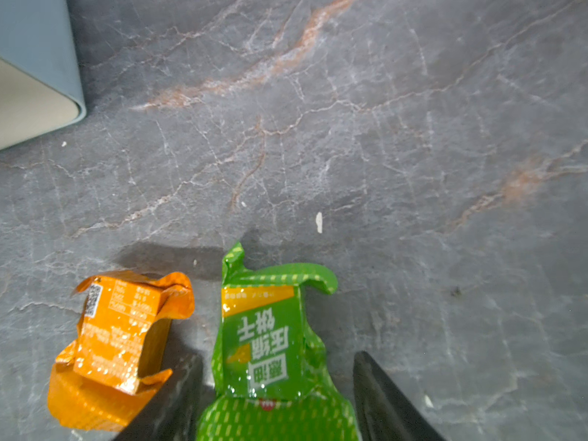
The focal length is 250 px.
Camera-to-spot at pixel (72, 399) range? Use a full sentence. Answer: Measured from the camera, the spot at pixel (72, 399) is 10.3 cm away.
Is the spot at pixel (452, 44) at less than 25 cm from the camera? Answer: yes
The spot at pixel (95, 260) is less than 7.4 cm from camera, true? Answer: no
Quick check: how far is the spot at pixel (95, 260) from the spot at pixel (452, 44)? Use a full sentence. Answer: The direct distance between the spot at pixel (95, 260) and the spot at pixel (452, 44) works out to 19.7 cm.
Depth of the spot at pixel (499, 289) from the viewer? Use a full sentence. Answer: The z-distance from the camera to the spot at pixel (499, 289) is 10.8 cm.
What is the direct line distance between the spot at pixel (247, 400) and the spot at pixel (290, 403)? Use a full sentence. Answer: The Euclidean distance from the spot at pixel (247, 400) to the spot at pixel (290, 403) measures 1.7 cm.
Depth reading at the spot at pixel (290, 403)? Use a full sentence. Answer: The depth of the spot at pixel (290, 403) is 9.9 cm.
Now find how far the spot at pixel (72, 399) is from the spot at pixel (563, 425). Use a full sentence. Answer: The estimated distance from the spot at pixel (72, 399) to the spot at pixel (563, 425) is 20.2 cm.
